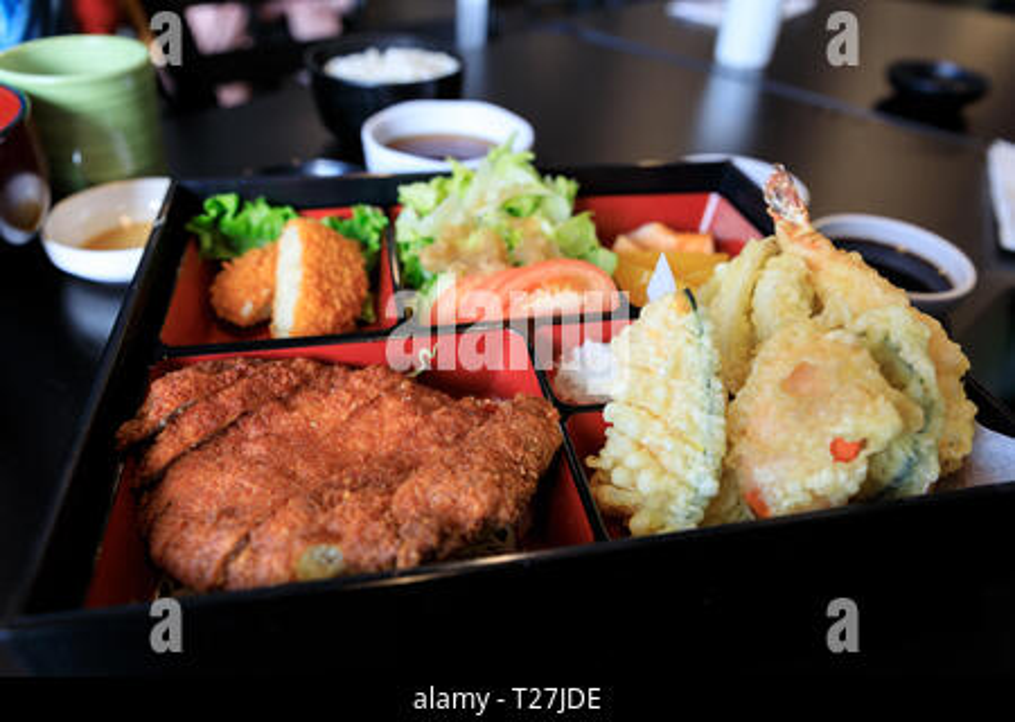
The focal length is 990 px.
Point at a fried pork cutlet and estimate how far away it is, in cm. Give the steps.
Pixel: (337, 479)
Opposite edges: (143, 506), (558, 443)
Size in the image = sqrt((558 - 143)^2 + (506 - 443)^2) = 420 px
True size ≈ 15.0 cm
Distance from the camera = focal length * true size / size in the image = 990 * 15.0 / 420 = 35.4 cm
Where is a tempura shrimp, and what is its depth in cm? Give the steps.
Pixel: (865, 296)
Opposite edges: (765, 186), (971, 450)
Size in the image = sqrt((971 - 765)^2 + (450 - 186)^2) = 335 px
True size ≈ 13.1 cm
Distance from the camera = focal length * true size / size in the image = 990 * 13.1 / 335 = 38.7 cm
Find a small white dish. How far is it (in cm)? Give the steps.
Pixel: (438, 125)
Opposite edges: (364, 141), (526, 120)
Size in the image = sqrt((526 - 364)^2 + (141 - 120)^2) = 163 px
True size ≈ 9.6 cm
Distance from the camera = focal length * true size / size in the image = 990 * 9.6 / 163 = 58.3 cm
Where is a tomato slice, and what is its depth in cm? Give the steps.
Pixel: (558, 287)
Opposite edges: (497, 289), (614, 287)
Size in the image = sqrt((614 - 497)^2 + (289 - 287)^2) = 117 px
True size ≈ 5.5 cm
Distance from the camera = focal length * true size / size in the image = 990 * 5.5 / 117 = 46.5 cm
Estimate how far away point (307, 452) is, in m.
0.367
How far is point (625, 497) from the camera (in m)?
0.367
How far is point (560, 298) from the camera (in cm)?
46.1
